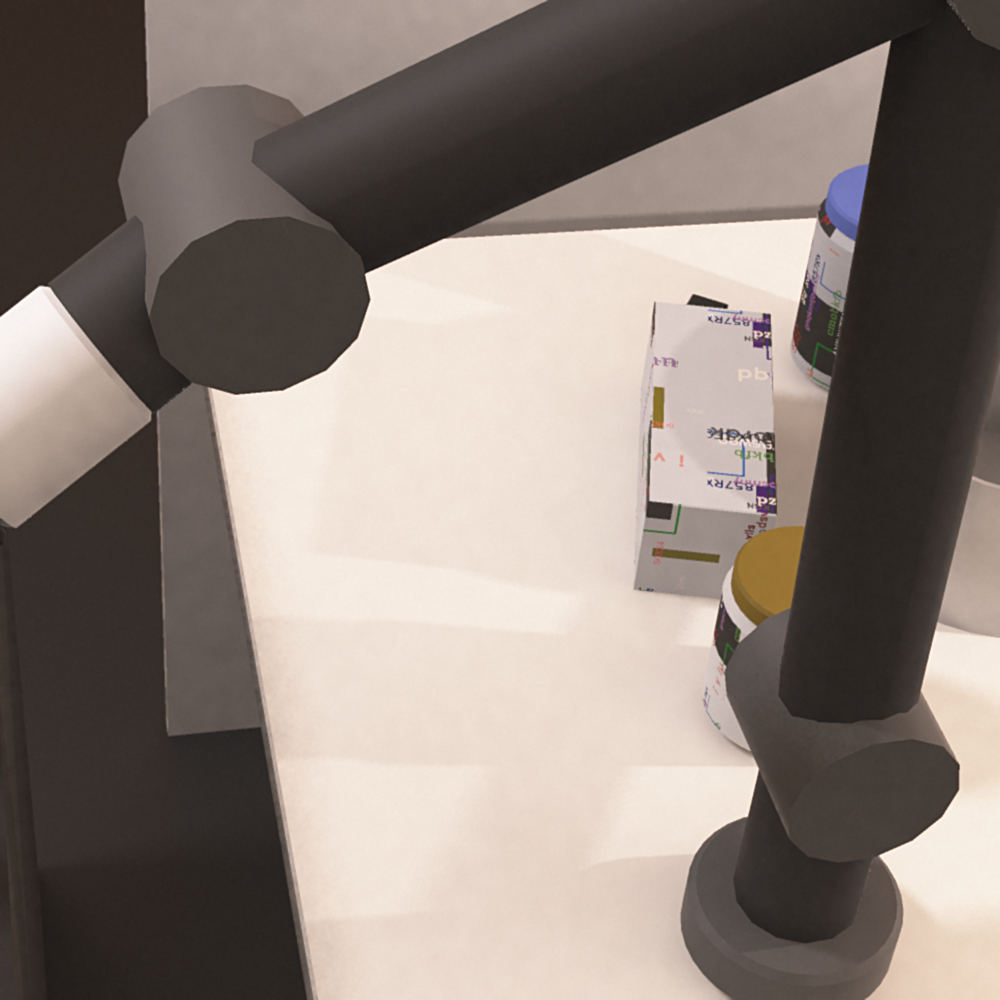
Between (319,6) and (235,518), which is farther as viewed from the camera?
(319,6)

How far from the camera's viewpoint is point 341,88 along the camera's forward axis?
1693mm

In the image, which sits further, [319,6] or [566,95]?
[319,6]

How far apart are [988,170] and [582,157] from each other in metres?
0.147

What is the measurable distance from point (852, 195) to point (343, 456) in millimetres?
367

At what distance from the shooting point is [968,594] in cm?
133.6

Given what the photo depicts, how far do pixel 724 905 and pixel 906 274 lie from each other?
41.0 centimetres

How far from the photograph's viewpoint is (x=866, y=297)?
879 mm

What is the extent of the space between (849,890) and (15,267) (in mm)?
1773

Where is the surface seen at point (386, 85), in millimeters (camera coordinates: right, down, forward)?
(-42, -155, 843)

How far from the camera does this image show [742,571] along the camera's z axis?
1223mm

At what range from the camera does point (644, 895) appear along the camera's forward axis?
1.188 metres

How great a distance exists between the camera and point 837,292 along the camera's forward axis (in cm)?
146.2

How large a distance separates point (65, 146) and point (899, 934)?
6.486 feet

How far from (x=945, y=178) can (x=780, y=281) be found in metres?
0.785

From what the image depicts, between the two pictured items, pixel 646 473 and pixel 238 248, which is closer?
pixel 238 248

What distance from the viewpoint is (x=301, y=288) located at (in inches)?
33.75

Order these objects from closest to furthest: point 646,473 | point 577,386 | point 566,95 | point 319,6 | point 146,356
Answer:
point 566,95 < point 146,356 < point 646,473 < point 577,386 < point 319,6

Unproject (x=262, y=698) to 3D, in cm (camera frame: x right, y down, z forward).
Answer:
(-13.4, 11.2, 127.3)

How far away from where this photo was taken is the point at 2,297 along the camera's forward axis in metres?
2.608

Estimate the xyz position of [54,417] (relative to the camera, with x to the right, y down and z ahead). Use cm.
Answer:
(-16.9, -3.1, 85.5)

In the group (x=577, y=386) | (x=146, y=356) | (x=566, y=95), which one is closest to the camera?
(x=566, y=95)

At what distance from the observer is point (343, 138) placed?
0.840 m
